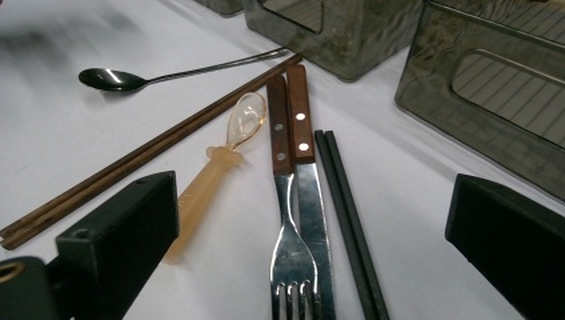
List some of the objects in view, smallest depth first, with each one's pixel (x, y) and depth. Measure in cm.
1. fork with wooden handle: [293, 271]; 14.9 cm
2. black chopstick: [360, 258]; 15.0 cm
3. knife with wooden handle: [311, 210]; 16.9 cm
4. brown wooden chopstick: [17, 232]; 16.9 cm
5. gray transparent plastic bin: [347, 39]; 21.6 cm
6. beige baby spoon: [249, 112]; 22.2 cm
7. gray transparent plastic bin: [489, 75]; 23.2 cm
8. long metal spoon: [103, 79]; 24.9 cm

